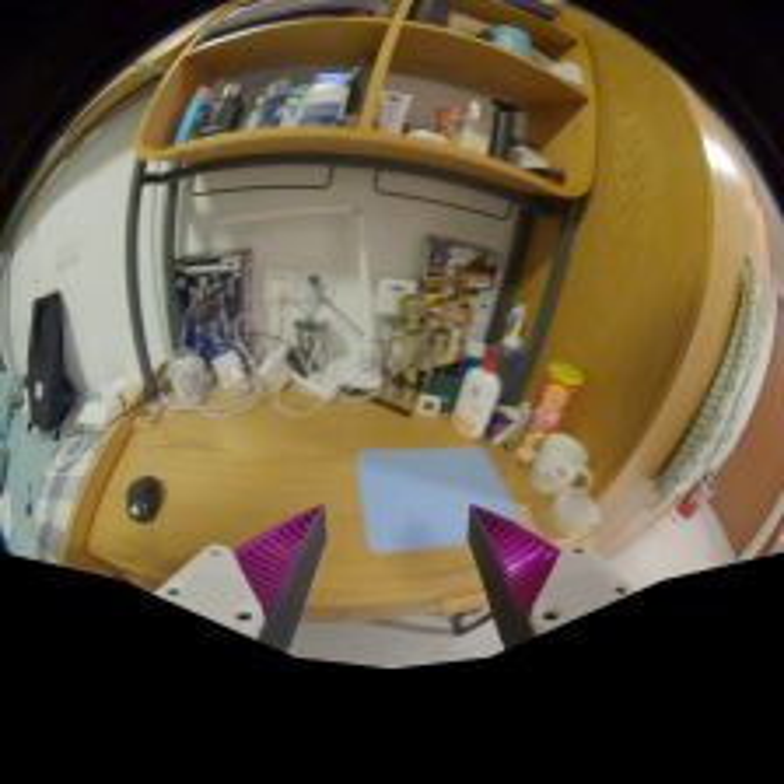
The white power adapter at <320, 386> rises 41 mm from the tabletop.
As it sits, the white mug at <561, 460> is 89 mm tall.
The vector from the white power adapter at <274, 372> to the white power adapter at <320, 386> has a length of 109 mm.
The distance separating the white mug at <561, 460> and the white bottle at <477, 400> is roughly 206 mm.
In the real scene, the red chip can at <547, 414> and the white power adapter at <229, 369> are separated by 688 mm, point to point.
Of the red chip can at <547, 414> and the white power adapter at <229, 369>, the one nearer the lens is the red chip can.
